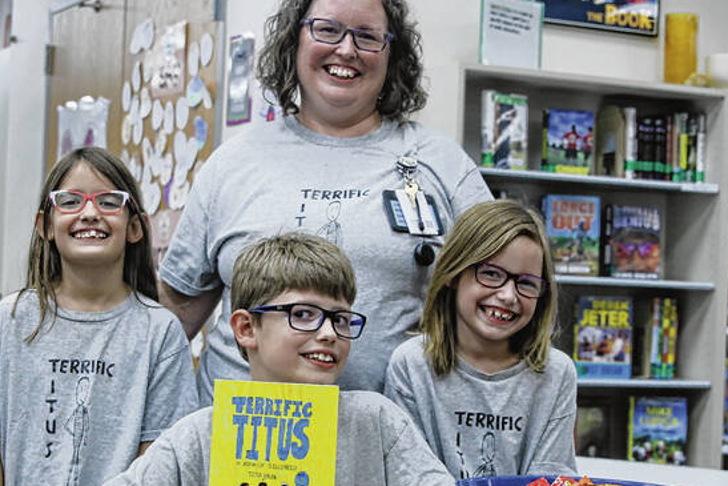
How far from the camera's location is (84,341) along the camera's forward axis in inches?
77.9

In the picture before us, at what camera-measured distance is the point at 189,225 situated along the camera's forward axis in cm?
229

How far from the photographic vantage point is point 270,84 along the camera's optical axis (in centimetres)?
232

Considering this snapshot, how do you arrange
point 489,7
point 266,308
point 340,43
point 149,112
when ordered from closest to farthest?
point 266,308, point 340,43, point 489,7, point 149,112

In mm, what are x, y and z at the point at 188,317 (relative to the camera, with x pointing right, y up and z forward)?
(-307, -130, 2331)

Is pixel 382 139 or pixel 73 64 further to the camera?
pixel 73 64

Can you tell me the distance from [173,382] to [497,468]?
0.50 m

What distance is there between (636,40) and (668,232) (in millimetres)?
641

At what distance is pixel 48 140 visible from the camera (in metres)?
5.86

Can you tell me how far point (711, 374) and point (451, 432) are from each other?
2458 mm

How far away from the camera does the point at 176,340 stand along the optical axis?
6.69ft

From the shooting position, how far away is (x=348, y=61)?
7.11 feet

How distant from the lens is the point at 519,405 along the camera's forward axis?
1.87 meters

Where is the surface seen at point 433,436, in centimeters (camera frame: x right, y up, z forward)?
(10, -27, 189)

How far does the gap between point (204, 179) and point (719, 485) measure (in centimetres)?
110

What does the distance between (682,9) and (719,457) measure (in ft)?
4.87

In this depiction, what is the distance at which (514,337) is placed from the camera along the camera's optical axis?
6.32 feet

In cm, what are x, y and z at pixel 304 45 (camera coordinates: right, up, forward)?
(-10, 32, 220)

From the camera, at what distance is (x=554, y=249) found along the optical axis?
159 inches

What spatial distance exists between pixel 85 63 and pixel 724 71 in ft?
8.56

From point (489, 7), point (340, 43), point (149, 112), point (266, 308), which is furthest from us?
point (149, 112)
